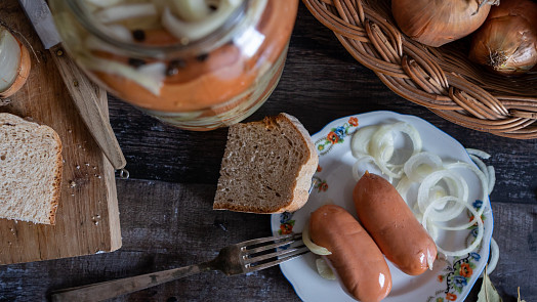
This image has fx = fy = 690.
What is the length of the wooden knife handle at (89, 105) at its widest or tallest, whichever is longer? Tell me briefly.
around 0.117 m

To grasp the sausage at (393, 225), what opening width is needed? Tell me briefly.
Something like 0.039 m.

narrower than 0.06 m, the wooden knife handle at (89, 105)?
yes

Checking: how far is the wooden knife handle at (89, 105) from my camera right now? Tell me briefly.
0.579 m, roughly.

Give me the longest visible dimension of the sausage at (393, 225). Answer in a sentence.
I make the sausage at (393, 225) about 0.093 m.

